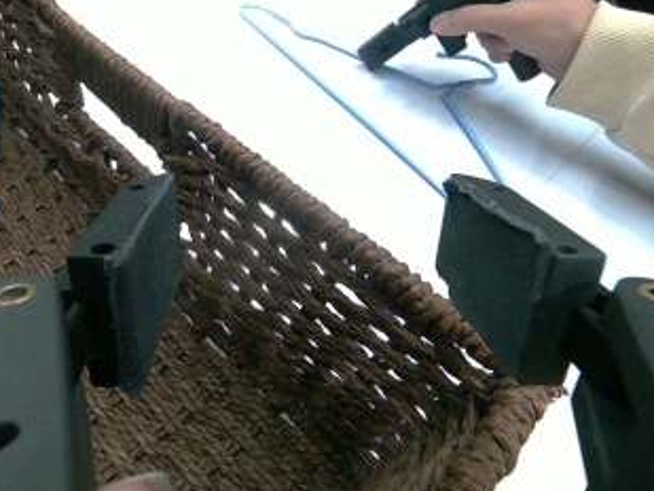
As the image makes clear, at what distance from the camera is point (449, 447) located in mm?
112

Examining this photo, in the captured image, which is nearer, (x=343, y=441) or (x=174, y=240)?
(x=174, y=240)

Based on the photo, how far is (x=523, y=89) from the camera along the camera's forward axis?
0.474 meters

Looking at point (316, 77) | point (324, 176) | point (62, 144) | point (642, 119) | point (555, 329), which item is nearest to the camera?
point (555, 329)

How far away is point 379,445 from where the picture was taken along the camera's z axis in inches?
6.81

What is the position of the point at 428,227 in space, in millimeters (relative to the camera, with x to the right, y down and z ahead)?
(68, -12, 321)

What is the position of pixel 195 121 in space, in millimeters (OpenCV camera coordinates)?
(-48, -45, 163)

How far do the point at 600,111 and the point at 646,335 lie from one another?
359mm

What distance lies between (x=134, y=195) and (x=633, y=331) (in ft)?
0.297

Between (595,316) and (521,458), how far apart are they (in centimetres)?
18.3

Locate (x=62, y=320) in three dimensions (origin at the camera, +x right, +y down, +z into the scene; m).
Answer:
(-0.040, 0.011, 0.065)

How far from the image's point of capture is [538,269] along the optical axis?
0.273 ft

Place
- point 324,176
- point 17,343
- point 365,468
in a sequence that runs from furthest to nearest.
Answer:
1. point 324,176
2. point 365,468
3. point 17,343

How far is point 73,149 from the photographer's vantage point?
9.01 inches

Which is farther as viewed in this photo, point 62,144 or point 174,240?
point 62,144

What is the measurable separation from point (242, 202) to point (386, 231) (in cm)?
16.0

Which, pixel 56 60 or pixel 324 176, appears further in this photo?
pixel 324 176

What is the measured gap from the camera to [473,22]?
363 millimetres

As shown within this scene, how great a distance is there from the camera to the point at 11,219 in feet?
0.794

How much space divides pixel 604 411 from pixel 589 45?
0.346 m

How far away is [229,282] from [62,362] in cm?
13.2

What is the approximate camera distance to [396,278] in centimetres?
13.1

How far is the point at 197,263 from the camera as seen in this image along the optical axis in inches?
7.84
